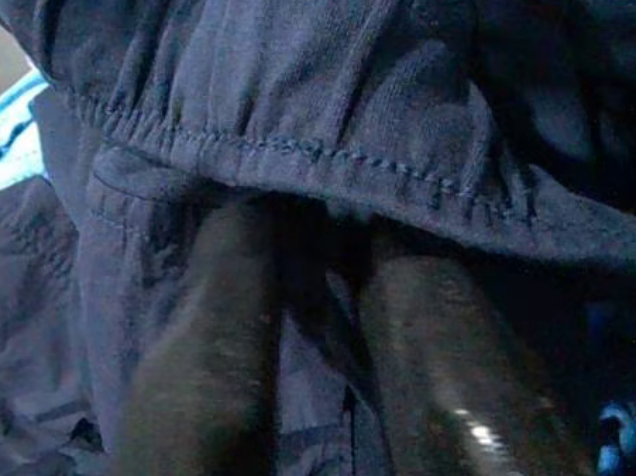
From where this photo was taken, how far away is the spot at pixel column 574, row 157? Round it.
4 inches.

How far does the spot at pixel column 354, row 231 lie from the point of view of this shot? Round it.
3 inches.

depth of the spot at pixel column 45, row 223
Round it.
6 inches.

